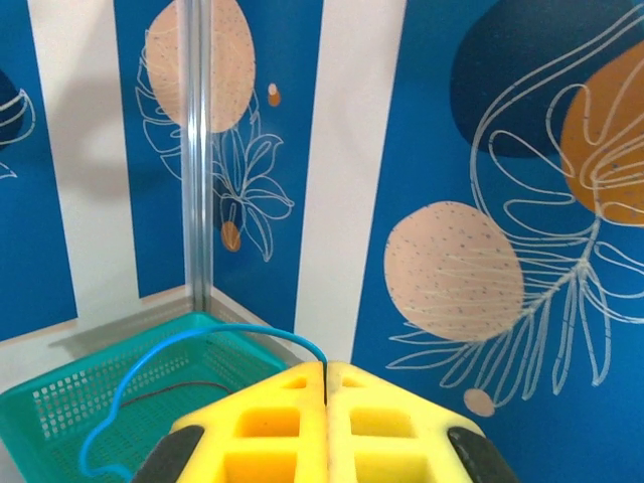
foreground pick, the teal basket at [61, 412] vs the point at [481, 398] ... the point at [481, 398]
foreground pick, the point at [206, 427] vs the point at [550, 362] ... the point at [206, 427]
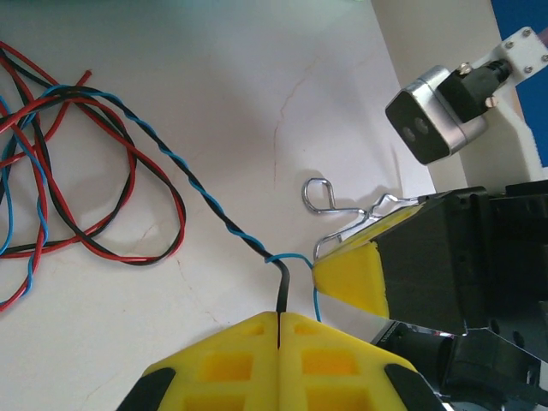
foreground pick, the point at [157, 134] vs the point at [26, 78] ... the point at [26, 78]
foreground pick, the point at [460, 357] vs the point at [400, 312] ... the point at [400, 312]
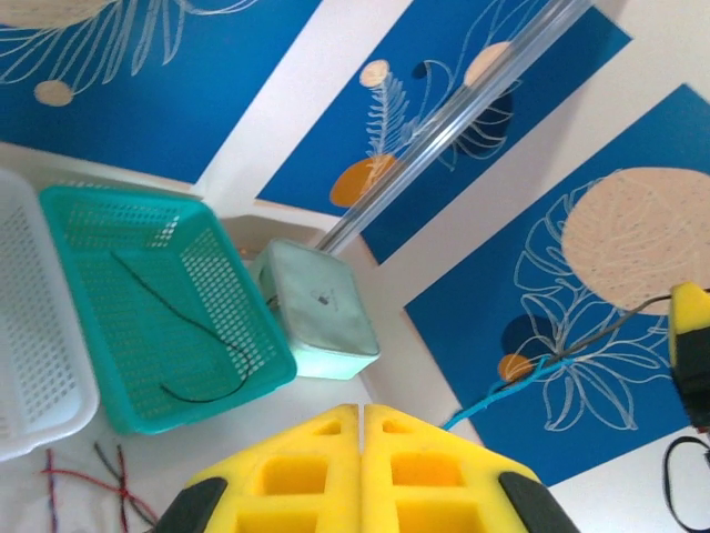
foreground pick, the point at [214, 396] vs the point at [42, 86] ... the point at [42, 86]
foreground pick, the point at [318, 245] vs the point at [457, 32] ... the point at [457, 32]
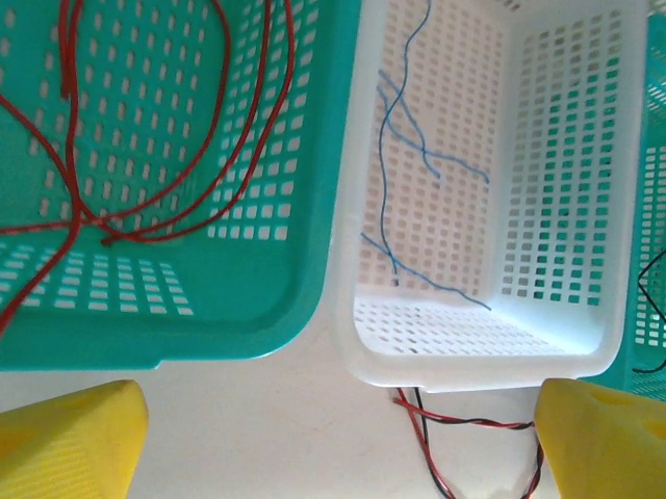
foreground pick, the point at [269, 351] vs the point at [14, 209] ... the point at [269, 351]
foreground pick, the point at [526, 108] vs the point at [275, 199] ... the point at [275, 199]
